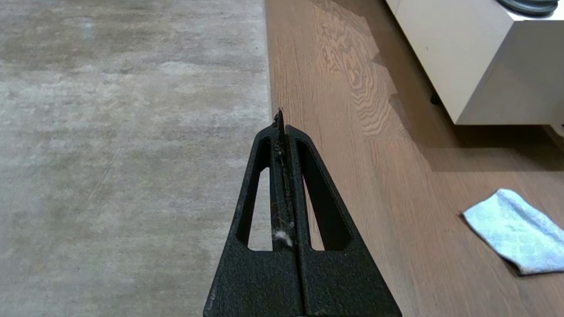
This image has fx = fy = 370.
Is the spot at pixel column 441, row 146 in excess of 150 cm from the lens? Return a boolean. False
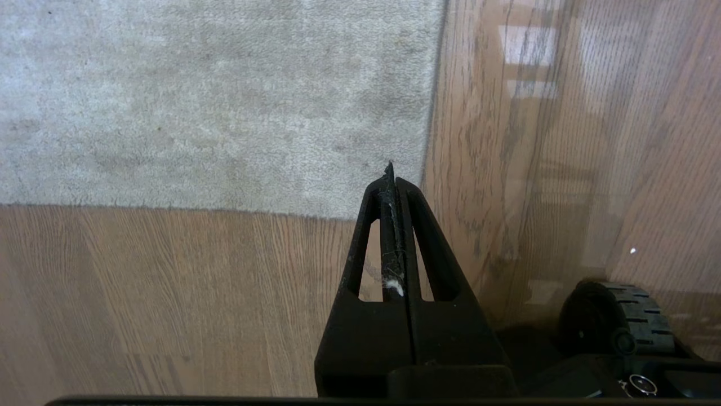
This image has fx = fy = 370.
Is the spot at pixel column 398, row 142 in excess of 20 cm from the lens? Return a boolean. True
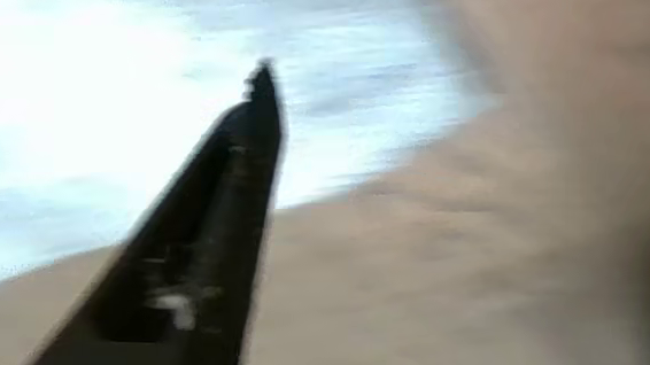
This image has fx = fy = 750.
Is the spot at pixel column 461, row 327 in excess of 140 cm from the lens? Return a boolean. False
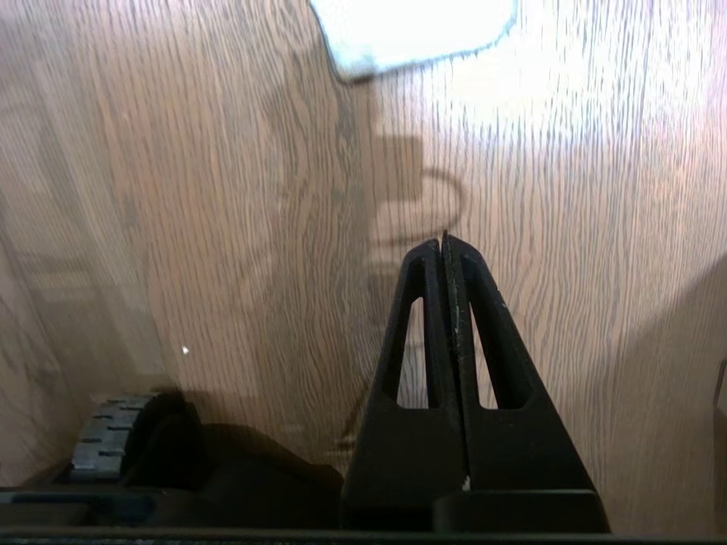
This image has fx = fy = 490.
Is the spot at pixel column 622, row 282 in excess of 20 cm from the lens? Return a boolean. True
